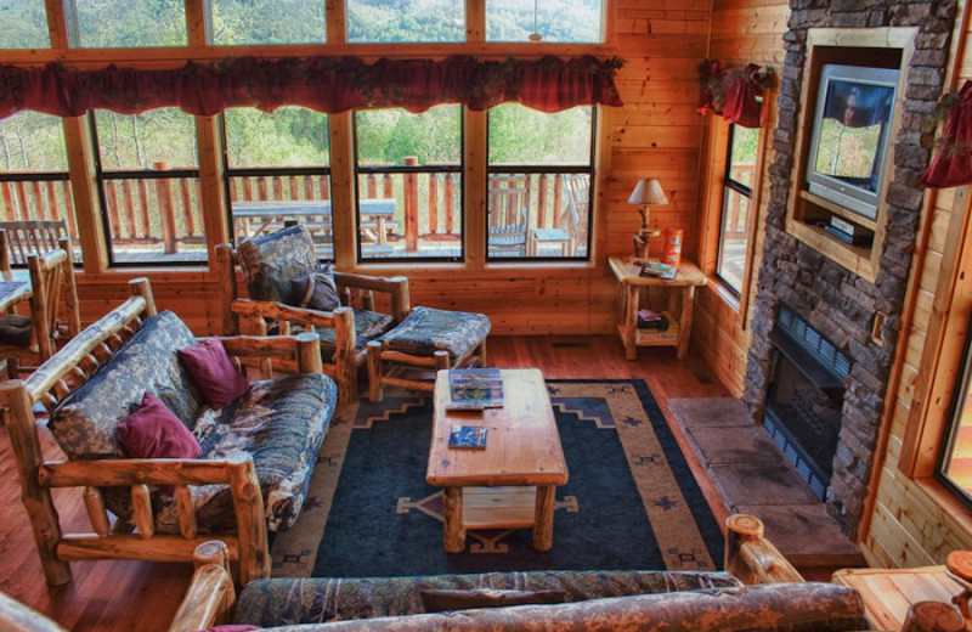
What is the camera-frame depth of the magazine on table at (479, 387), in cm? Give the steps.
Opposite edges: (449, 389), (503, 389)
True span across the view ≈ 27.8 cm
Span in the image = 503 − 449 = 54 px
Focal length ≈ 810 px
Depth = focal length × true span / span in the image = 810 × 27.8 / 54 = 417.0 cm
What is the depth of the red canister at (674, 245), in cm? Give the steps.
Opposite edges: (674, 227), (671, 266)
True span across the view ≈ 26.8 cm
Span in the image = √((674 − 671)² + (266 − 227)²) = 39 px
Depth = focal length × true span / span in the image = 810 × 26.8 / 39 = 556.6 cm
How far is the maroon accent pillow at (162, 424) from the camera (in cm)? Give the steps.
Opposite edges: (117, 437), (195, 437)
True span across the view ≈ 30.9 cm
Span in the image = 195 − 117 = 78 px
Depth = focal length × true span / span in the image = 810 × 30.9 / 78 = 320.9 cm
